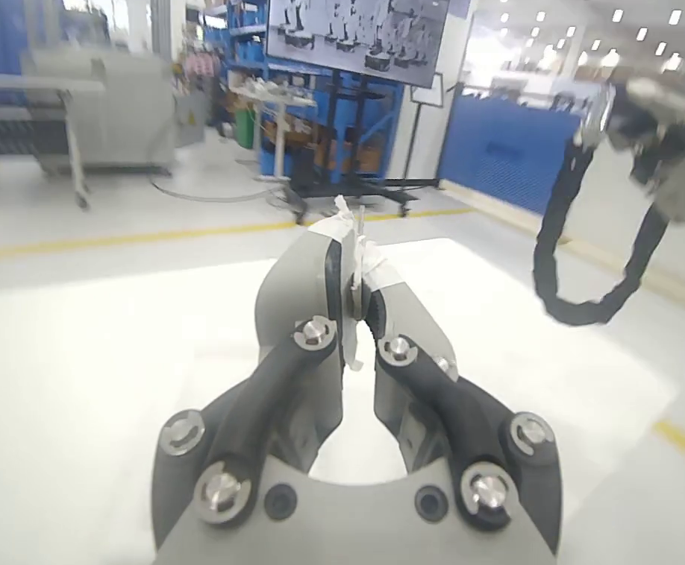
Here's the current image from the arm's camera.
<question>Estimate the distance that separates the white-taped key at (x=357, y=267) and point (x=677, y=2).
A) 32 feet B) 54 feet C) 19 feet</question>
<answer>C</answer>
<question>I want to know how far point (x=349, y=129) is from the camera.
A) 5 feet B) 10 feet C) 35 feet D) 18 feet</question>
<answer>B</answer>
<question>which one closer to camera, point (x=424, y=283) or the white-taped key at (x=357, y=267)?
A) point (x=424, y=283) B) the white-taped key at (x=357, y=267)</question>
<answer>B</answer>
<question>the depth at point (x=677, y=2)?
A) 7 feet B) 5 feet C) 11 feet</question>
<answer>C</answer>
